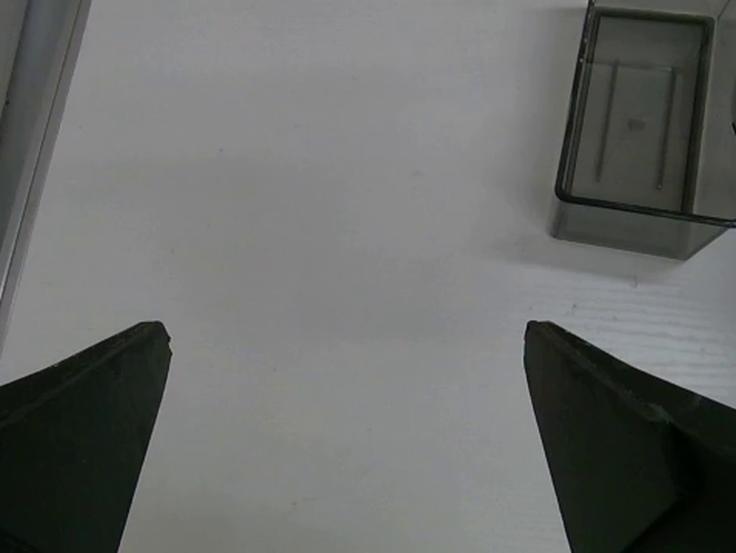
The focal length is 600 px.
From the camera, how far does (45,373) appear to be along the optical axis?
0.354 feet

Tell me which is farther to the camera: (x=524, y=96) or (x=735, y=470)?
(x=524, y=96)

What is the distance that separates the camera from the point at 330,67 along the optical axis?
1.250 ft

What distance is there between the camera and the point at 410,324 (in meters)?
0.33

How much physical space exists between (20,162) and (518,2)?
0.40 meters

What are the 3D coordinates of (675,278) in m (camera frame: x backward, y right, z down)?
(-0.312, 0.159, 0.001)

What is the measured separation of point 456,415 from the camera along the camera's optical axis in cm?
31.2

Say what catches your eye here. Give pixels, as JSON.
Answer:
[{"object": "metal rail", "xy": [23, 199]}]

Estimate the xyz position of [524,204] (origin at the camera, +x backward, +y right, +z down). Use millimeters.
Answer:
(-336, 87, -40)

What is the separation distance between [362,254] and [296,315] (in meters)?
0.05

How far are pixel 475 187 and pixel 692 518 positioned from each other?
281 millimetres

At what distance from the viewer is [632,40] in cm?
35.0

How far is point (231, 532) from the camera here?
316mm

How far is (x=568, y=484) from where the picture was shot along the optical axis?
0.395 feet

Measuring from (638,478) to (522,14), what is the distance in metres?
0.34

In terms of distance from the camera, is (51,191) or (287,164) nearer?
(287,164)

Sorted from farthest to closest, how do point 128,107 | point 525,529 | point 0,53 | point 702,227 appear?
point 0,53
point 128,107
point 525,529
point 702,227

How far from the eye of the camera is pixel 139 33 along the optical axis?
0.41m
